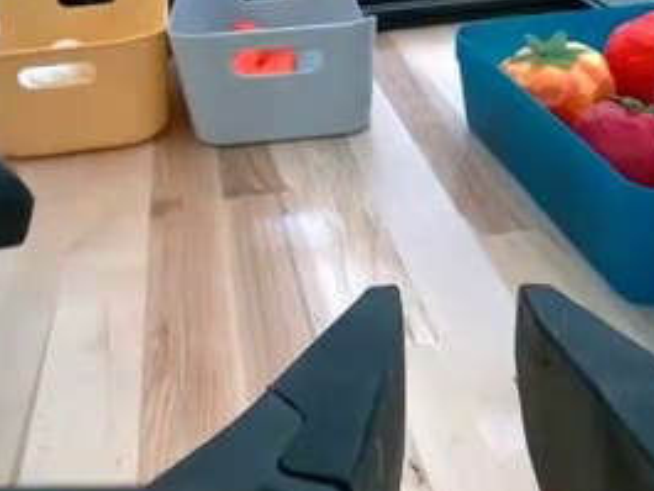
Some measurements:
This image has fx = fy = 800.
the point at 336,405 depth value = 7.2 centimetres.
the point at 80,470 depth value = 31.5 centimetres.
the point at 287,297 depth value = 39.8 centimetres.
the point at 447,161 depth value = 51.2 centimetres.
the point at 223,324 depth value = 38.5 centimetres.
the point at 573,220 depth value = 40.8 centimetres.
